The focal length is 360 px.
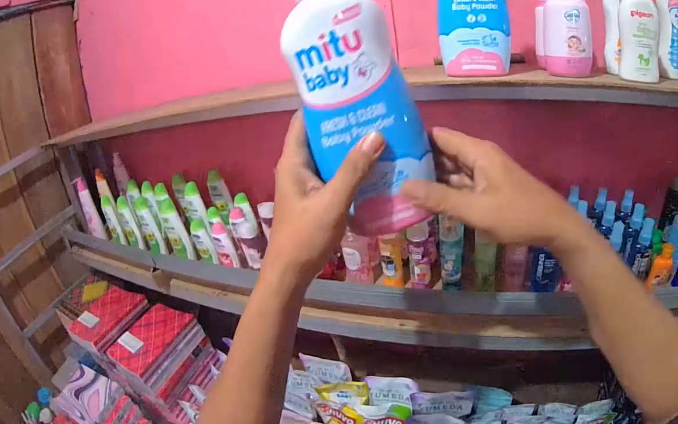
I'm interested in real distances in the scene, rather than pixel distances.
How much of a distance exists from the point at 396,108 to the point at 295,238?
123mm

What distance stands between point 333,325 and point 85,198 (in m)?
0.932

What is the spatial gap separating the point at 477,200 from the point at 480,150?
1.80 inches

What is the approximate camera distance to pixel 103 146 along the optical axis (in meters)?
1.019

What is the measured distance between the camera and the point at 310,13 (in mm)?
233

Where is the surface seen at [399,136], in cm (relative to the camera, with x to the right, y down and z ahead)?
(4.6, -5.8, 26.8)

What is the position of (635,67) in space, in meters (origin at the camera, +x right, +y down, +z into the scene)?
(0.363, -0.180, 0.301)

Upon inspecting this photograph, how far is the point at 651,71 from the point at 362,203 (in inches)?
16.10

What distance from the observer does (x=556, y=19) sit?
32.5cm

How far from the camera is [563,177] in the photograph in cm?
57.7

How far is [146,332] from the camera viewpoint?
0.844 meters

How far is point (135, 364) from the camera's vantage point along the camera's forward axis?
0.750 metres

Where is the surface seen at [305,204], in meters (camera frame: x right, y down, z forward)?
(-0.024, -0.005, 0.258)

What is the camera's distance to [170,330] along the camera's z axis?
33.41 inches

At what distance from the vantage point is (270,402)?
28.7cm

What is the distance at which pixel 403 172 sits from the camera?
0.901 feet
